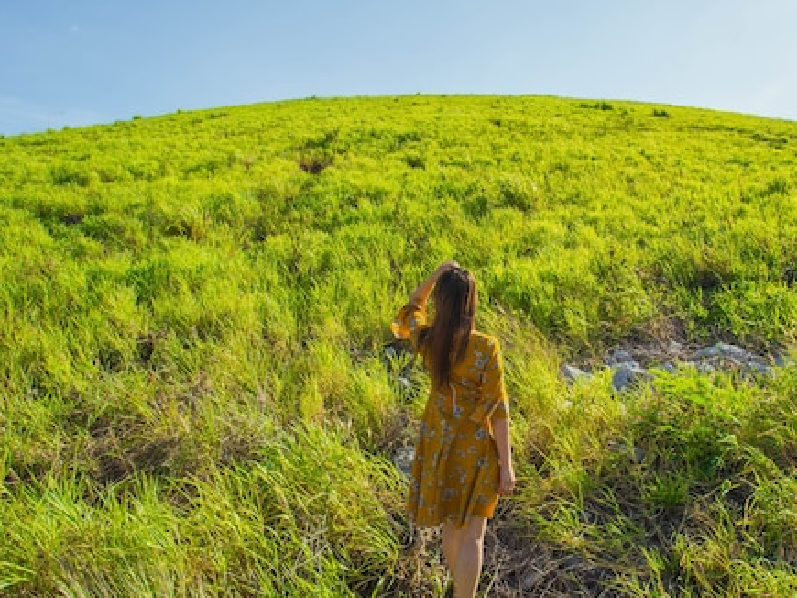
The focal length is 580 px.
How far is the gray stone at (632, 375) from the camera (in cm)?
423.8
